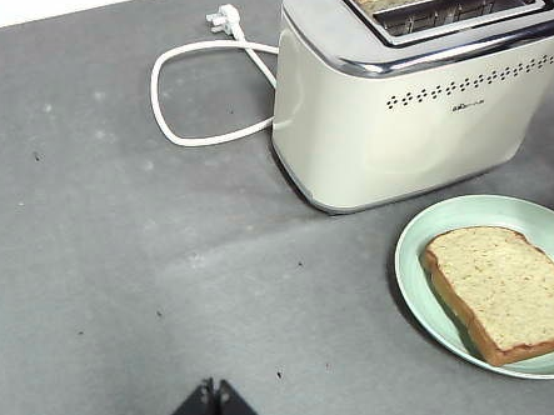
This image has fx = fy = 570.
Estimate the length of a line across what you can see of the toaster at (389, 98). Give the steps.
Actual span ≈ 24.4 cm
Opposite edges: (274, 98), (542, 98)
Span in the image = 542 - 274 = 268 px
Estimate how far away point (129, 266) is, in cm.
55.7
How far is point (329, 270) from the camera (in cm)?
54.6
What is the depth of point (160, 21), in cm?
79.7
